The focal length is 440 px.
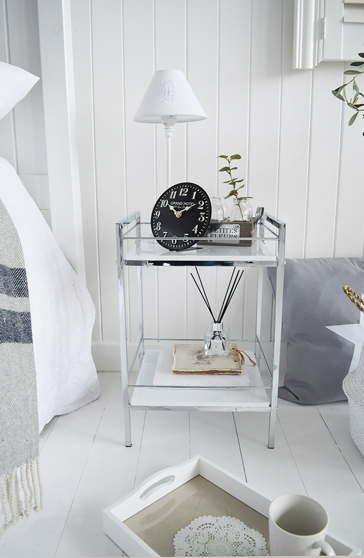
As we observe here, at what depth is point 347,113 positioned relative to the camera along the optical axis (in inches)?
62.4

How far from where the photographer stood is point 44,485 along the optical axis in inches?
45.7

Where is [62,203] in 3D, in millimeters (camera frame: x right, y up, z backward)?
(-427, 271, -1562)

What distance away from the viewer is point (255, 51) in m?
1.54

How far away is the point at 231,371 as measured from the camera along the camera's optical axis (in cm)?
138

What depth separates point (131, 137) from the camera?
63.5 inches

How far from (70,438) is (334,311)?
38.4 inches

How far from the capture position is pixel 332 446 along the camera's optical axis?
52.4 inches

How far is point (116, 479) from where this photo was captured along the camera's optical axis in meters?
1.18

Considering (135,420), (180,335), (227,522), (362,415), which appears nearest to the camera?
(227,522)

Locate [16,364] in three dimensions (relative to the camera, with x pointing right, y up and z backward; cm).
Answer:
(-38, -19, -99)

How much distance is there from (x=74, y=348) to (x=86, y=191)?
1.95 feet

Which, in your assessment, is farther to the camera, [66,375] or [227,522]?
[66,375]

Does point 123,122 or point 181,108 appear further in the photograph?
point 123,122

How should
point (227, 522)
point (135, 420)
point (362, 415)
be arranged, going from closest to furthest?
point (227, 522), point (362, 415), point (135, 420)

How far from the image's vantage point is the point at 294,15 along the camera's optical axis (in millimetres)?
1477

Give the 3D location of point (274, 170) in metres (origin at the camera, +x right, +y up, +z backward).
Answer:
(0.35, 0.41, -1.64)

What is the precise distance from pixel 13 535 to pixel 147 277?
0.98 metres

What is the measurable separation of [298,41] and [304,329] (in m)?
0.99

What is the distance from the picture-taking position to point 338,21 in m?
1.48

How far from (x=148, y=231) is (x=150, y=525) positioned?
1.00 meters

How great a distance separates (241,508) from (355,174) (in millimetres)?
1232

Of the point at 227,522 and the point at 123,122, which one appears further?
the point at 123,122
